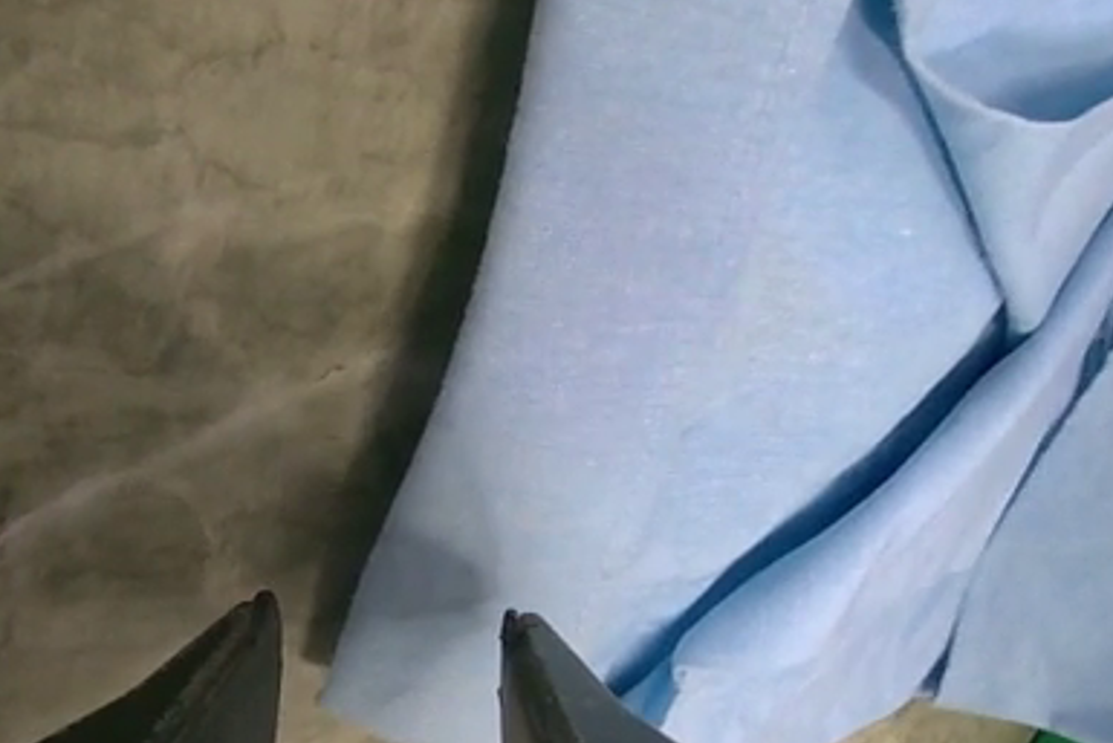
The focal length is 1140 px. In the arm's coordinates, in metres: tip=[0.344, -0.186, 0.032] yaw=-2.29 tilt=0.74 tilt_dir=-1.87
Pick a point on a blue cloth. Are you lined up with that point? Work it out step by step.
Blue cloth: at (877, 62)
Going straight down, the gripper lands at: (301, 556)
Error right in the image ~ 0.093 m
Error up in the image ~ 0.059 m
Image right, in the arm's axes = (cos(yaw), sin(yaw)) = (cos(-2.29), sin(-2.29)) = (-0.659, -0.752)
Image up, in the arm's axes = (-sin(yaw), cos(yaw)) = (0.752, -0.659)
Move = error right * image right + error up * image up = 0.093 * (-0.659, -0.752) + 0.059 * (0.752, -0.659) = (-0.017, -0.109) m
New position = tip + move = (0.344, -0.186) + (-0.017, -0.109) = (0.327, -0.295) m
Length of the move = sqrt((-0.017)**2 + (-0.109)**2) = 0.110 m
Lined up (within 0.02 m)? 0.110 >= 0.02, so no
